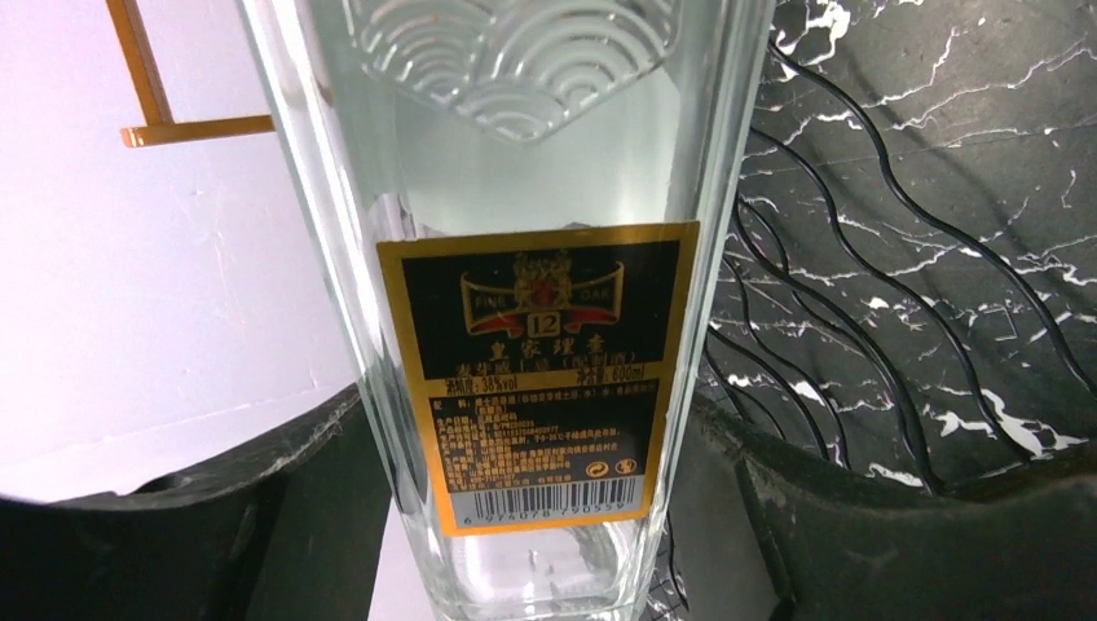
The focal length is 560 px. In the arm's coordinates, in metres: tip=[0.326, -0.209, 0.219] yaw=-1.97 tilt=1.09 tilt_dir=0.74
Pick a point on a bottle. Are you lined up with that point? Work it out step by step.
Bottle: at (512, 132)
Going straight down, the gripper lands at: (943, 247)
Error right in the picture ≈ 0.042 m (as if seen from straight overhead; perspective puts the point's pixel left of the landing spot)
Error up in the picture ≈ 0.073 m
Picture right, in the arm's axes = (cos(yaw), sin(yaw)) = (cos(-1.97), sin(-1.97)) = (-0.389, -0.921)
Picture up, in the arm's axes = (-sin(yaw), cos(yaw)) = (0.921, -0.389)
Move = error right × picture right + error up × picture up = 0.042 × (-0.389, -0.921) + 0.073 × (0.921, -0.389) = (0.051, -0.067) m
Target = tip + move = (0.326, -0.209) + (0.051, -0.067) = (0.377, -0.276) m
Distance to move = √(0.051² + (-0.067)²) = 0.084 m
Lined up (within 0.02 m)? 0.084 ≥ 0.02, so no
